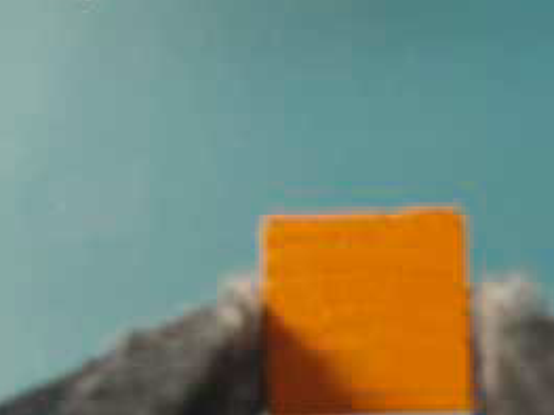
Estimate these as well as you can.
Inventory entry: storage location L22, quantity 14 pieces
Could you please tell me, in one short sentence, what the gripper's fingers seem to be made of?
They are too blurry to be sure, but they look like a dull gray material with paler tips.
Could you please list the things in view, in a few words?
An orange block, two gray gripper fingers, a teal surface
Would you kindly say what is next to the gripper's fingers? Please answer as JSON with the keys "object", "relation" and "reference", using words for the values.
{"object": "orange block", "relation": "between", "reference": "two gray gripper fingers"}
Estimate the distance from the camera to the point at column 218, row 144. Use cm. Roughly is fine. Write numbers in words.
thirty-seven centimetres
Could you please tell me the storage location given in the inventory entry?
L22
